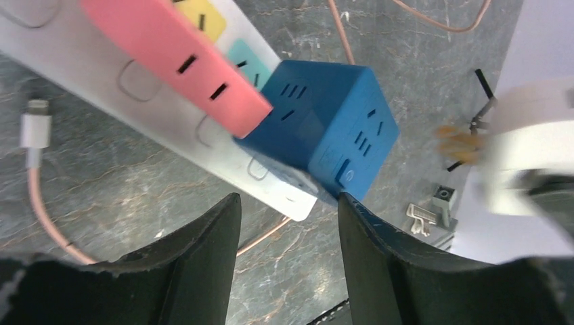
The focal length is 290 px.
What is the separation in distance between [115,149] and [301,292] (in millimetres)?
244

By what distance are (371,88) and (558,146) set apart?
0.246ft

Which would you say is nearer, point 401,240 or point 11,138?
point 401,240

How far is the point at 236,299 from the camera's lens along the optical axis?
9.79 inches

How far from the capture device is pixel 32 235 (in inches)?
5.39

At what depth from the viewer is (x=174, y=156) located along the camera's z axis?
0.175 metres

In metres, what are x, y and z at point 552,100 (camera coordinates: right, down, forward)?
(0.073, -0.018, 0.082)

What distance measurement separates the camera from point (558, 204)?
0.101m

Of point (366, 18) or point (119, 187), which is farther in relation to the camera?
point (366, 18)

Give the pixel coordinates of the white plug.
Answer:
(535, 149)

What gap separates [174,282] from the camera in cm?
6.5

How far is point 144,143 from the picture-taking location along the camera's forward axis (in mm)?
161

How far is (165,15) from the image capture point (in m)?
0.075

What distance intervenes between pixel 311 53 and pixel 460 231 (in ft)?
2.388

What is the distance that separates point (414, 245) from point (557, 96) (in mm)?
58

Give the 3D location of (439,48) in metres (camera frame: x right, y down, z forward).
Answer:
(0.198, -0.154, 0.389)

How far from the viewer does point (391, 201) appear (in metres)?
0.418

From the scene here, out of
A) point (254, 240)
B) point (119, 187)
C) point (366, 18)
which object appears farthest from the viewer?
point (366, 18)
